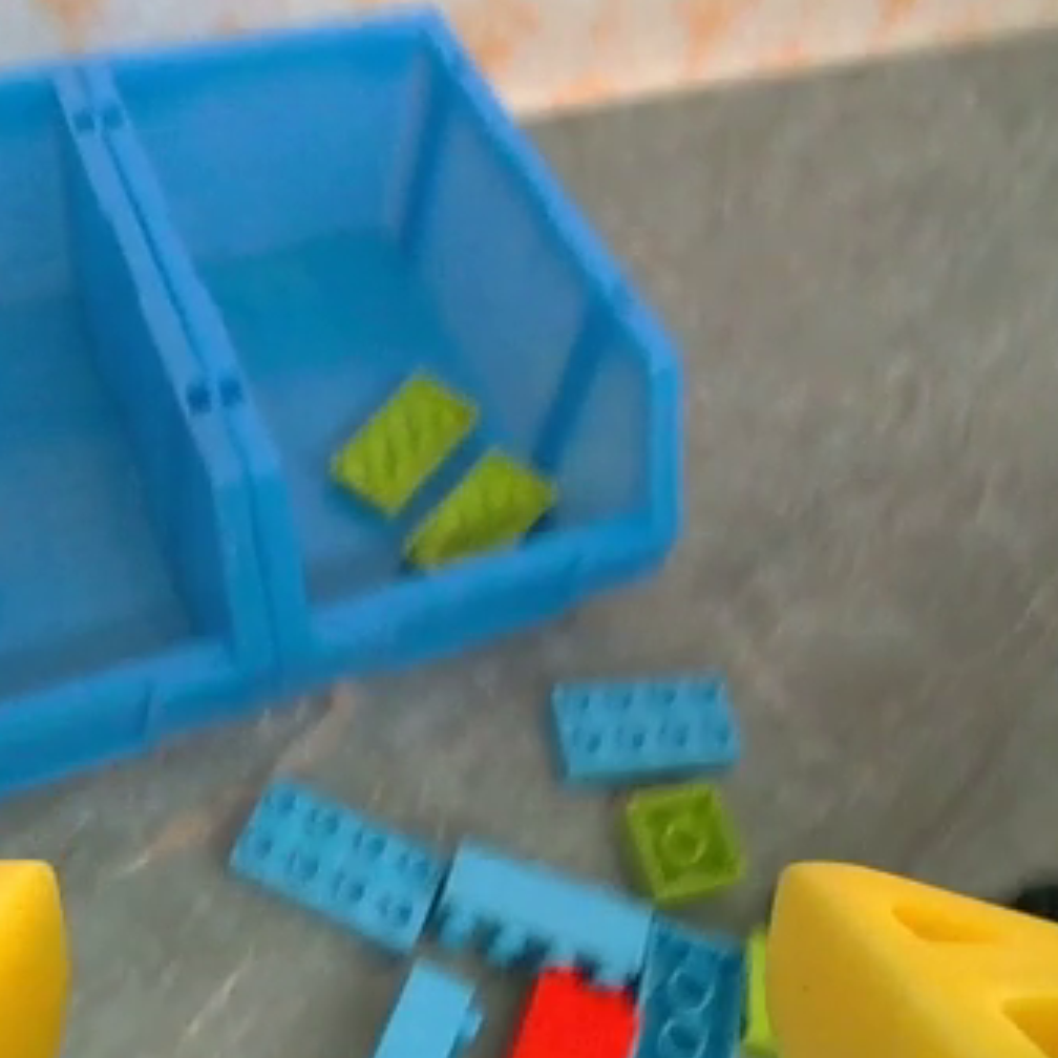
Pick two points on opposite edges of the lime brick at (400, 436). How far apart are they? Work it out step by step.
Physical size ~ 3.5 cm
Opposite edges: (373, 412), (436, 470)
Size in pixels = sqrt((436 - 373)**2 + (470 - 412)**2) = 86 px
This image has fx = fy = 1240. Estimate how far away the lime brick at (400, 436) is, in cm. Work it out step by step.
Depth = focal length * physical size / size in pixels = 1240 * 3.5 / 86 = 50.5 cm
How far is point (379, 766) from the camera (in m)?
0.434
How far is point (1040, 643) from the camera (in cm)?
50.3
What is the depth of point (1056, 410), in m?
0.585
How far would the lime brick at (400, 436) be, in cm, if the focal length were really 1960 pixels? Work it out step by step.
Depth = focal length * physical size / size in pixels = 1960 * 3.5 / 86 = 79.8 cm
